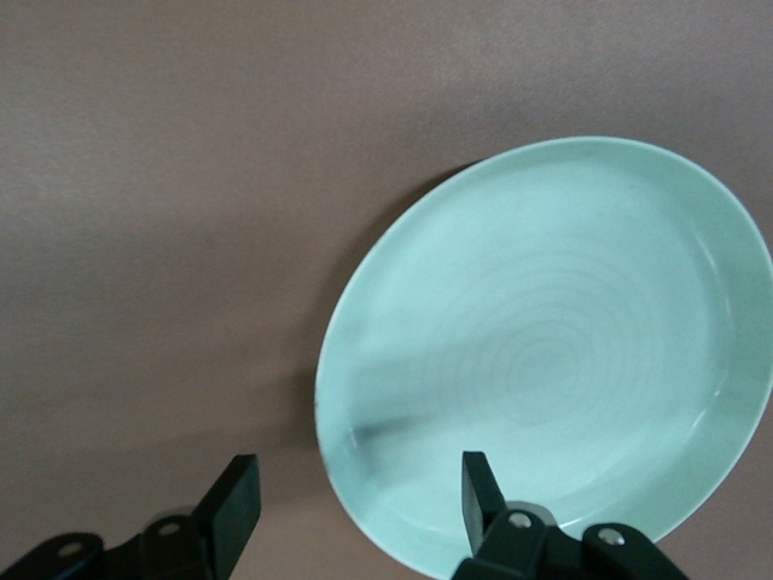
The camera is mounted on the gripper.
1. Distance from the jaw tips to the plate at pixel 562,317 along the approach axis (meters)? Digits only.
0.018
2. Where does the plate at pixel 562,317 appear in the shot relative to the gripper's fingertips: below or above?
above
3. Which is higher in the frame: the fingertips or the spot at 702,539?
the fingertips
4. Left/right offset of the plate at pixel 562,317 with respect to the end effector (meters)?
0.076 to the right
